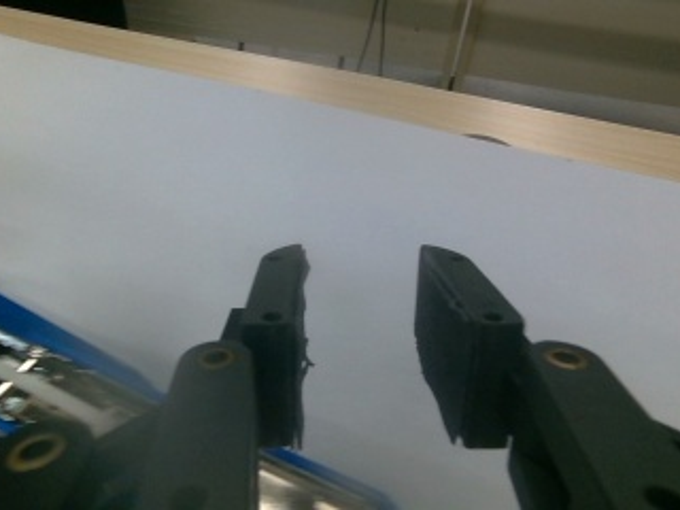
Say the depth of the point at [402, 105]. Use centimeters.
35.0 cm
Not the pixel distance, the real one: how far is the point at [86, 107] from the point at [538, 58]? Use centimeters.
128.4 cm
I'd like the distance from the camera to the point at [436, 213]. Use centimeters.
23.1 cm
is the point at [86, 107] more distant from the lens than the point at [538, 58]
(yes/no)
No
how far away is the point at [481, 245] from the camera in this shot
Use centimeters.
21.6 cm
